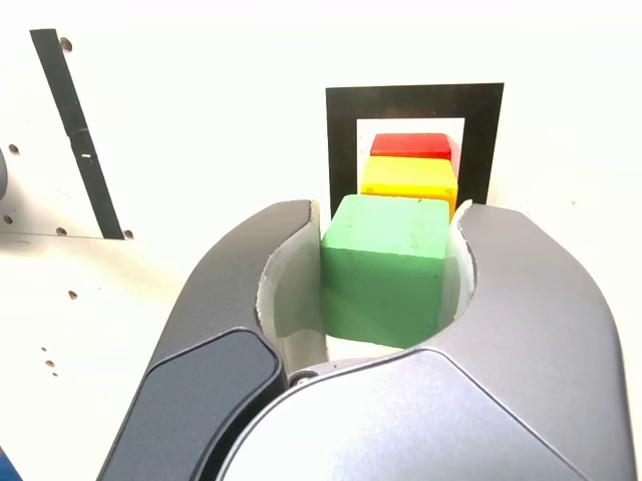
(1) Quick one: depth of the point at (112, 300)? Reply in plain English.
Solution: It's roughly 13.7 inches from the lens.
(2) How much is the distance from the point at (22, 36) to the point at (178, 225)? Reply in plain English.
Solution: Around 6.1 inches, point to point.
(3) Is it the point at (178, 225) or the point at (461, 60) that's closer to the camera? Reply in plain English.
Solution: The closer one is the point at (461, 60).
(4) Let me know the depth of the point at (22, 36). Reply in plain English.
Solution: It's 9.9 inches away.
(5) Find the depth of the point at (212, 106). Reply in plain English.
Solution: It's 9.7 inches away.
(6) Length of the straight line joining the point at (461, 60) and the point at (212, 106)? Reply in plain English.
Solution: Roughly 5.9 inches in a straight line.
